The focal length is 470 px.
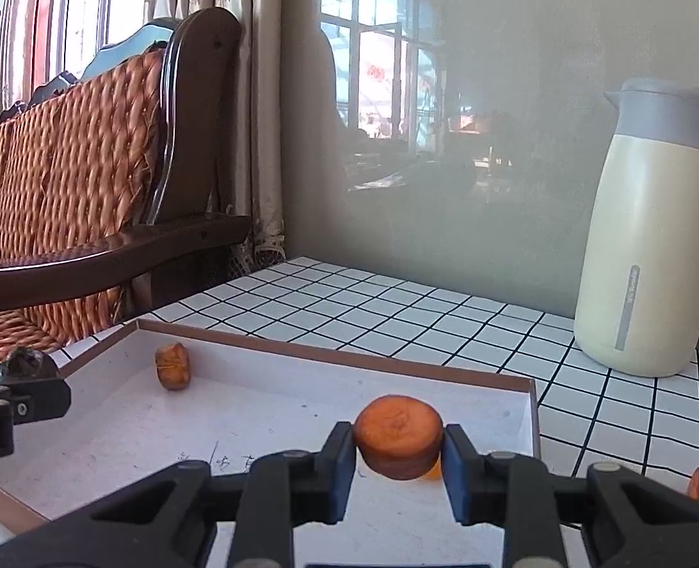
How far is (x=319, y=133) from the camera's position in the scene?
708 millimetres

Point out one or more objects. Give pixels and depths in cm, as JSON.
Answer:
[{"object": "orange slice", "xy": [398, 441], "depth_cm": 12.8}]

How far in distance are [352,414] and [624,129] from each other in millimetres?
338

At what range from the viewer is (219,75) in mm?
673

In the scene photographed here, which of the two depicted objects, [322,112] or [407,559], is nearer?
[407,559]

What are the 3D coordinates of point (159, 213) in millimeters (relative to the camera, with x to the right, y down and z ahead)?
(-275, -104, 648)

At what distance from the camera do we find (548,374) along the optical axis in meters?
0.392

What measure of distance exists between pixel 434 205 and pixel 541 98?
0.660 ft

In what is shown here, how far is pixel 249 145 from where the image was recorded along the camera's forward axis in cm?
73.1

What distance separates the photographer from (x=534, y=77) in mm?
503

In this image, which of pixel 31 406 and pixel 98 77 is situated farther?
pixel 98 77

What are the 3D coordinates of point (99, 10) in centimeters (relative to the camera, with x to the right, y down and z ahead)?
(-83.1, -89.7, 121.7)

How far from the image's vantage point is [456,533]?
0.228 meters

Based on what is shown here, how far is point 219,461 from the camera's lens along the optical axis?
28.7 cm

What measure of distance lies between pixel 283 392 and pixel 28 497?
0.209m

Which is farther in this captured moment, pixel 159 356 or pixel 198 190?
pixel 198 190

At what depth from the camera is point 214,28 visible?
0.639m

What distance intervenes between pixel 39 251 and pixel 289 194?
1.960 ft
